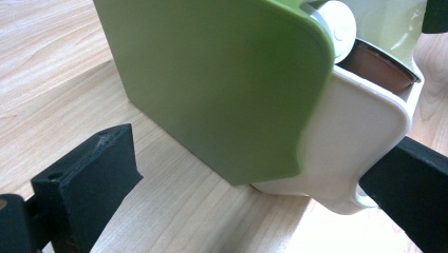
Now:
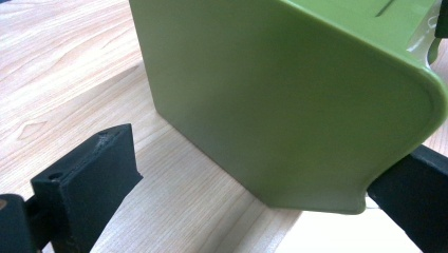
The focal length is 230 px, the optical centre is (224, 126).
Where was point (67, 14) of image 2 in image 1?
[40, 14]
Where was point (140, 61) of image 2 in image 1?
[112, 56]
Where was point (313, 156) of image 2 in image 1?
[254, 120]
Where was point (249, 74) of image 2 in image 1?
[191, 46]
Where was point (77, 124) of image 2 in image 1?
[49, 117]
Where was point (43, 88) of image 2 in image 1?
[15, 83]
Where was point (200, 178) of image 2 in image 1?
[169, 161]
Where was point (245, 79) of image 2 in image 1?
[189, 52]
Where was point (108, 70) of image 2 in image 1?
[81, 65]
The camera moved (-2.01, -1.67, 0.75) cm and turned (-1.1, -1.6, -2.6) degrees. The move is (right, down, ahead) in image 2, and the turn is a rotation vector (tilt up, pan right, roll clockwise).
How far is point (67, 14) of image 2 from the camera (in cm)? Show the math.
In image 1: (40, 14)
Lens distortion: small
Corrected for the turn = (40, 14) rotated by (1.1, 1.6, 2.6) degrees = (54, 3)
Shift in x = 54 - 67 = -13 px
Pixels from centre = 54 - 224 = -170 px
Depth = (focal length · move right - pixels from centre · move ahead) / shift = (230 · (-2.01) - (-170) · 0.75) / (-13) = (-462.3 - (-127.5)) / (-13) = -334.8 / (-13) = 25.8 cm
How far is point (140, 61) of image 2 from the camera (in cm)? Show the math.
In image 1: (112, 56)
Lens distortion: small
Corrected for the turn = (112, 56) rotated by (1.1, 1.6, 2.6) degrees = (123, 47)
Shift in x = 123 - 140 = -17 px
Pixels from centre = 123 - 224 = -101 px
Depth = (focal length · move right - pixels from centre · move ahead) / shift = (230 · (-2.01) - (-101) · 0.75) / (-17) = (-462.3 - (-75.75)) / (-17) = -386.55 / (-17) = 22.7 cm
